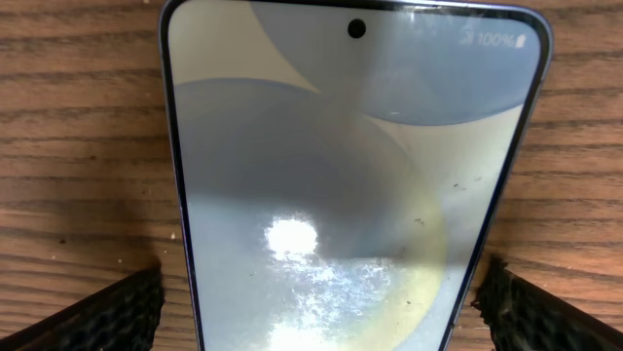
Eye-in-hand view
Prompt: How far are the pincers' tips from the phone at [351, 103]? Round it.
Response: 6 cm

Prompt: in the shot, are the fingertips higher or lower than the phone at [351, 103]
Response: lower

